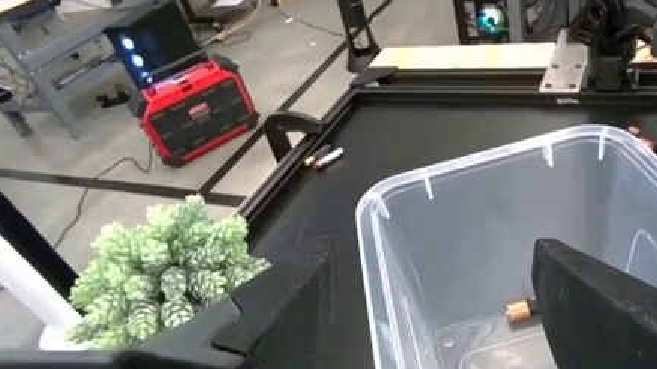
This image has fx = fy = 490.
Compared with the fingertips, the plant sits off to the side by 18.2 cm to the left.
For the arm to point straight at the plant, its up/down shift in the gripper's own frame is 13.3 cm down.
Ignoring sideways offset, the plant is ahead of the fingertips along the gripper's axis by 22.8 cm.
